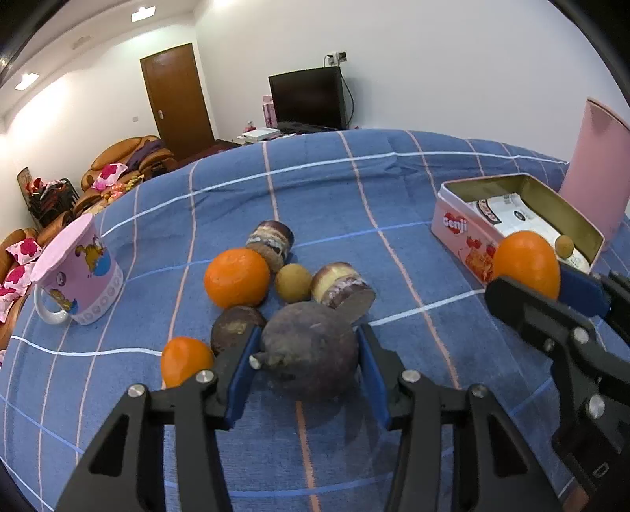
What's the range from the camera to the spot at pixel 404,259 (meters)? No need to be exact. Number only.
0.18
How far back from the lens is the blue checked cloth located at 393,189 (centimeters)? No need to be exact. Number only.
24
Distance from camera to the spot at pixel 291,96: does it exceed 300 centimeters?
No
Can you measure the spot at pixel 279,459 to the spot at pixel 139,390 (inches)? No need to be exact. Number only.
3
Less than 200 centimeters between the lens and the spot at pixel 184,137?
No
